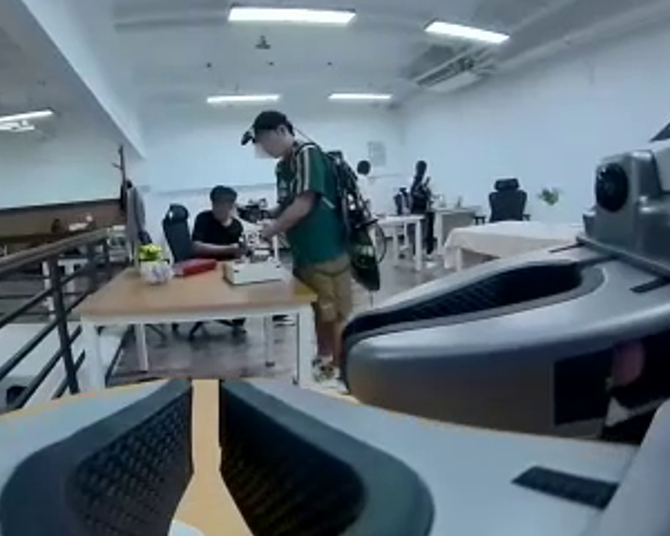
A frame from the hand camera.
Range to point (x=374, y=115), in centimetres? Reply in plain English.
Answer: From the lens, point (x=374, y=115) is about 650.2 centimetres away.
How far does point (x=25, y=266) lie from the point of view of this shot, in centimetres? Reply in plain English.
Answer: Point (x=25, y=266) lies at roughly 99.3 centimetres from the camera.
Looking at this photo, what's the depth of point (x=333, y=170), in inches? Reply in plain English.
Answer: From the lens, point (x=333, y=170) is about 75.4 inches away.
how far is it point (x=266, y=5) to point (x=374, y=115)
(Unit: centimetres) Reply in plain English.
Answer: In the real scene, point (x=266, y=5) and point (x=374, y=115) are separated by 439.4 centimetres, point to point.
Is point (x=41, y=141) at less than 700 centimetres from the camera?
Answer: yes
